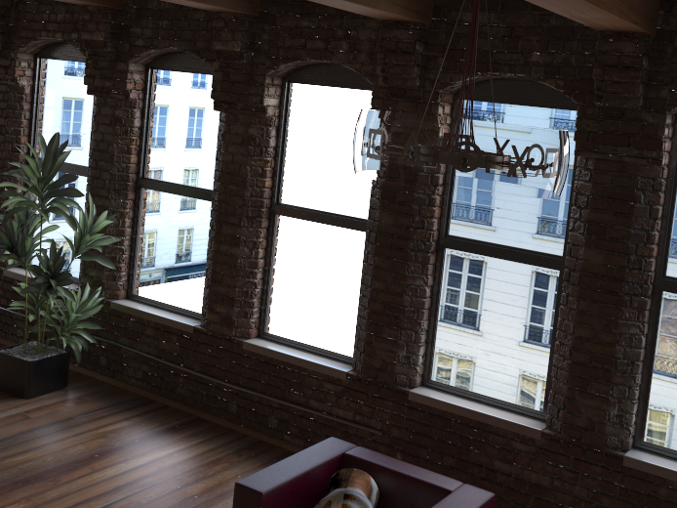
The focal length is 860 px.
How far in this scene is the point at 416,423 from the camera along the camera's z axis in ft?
19.4

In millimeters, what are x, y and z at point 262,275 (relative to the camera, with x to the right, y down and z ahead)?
(-576, 163, 6750)

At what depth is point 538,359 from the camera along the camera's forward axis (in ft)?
18.2

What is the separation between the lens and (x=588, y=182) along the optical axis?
200 inches

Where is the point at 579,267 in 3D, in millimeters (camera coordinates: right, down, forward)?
(1453, 82, 5150)

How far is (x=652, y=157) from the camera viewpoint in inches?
190

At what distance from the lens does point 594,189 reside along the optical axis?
5038 millimetres

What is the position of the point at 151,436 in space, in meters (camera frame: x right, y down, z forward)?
(-1.35, 1.31, 6.58)

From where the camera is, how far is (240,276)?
6.71 metres

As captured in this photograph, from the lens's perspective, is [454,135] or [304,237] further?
[304,237]

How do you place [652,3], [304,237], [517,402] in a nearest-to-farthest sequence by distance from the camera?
[652,3]
[517,402]
[304,237]

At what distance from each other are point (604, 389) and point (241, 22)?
353 centimetres

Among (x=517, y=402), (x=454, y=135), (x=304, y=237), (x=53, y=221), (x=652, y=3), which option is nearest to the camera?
(x=454, y=135)

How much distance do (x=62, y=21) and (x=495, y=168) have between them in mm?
5838

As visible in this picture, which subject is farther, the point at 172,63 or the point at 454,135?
the point at 172,63

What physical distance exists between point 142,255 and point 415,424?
9.62ft

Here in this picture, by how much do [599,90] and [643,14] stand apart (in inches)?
20.2

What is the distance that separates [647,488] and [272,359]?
9.18 ft

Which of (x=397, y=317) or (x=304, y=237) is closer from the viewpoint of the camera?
(x=397, y=317)

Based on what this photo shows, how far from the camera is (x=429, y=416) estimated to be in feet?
19.2

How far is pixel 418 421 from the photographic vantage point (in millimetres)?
5911

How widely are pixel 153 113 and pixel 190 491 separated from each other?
10.4ft

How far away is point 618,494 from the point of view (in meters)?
5.15
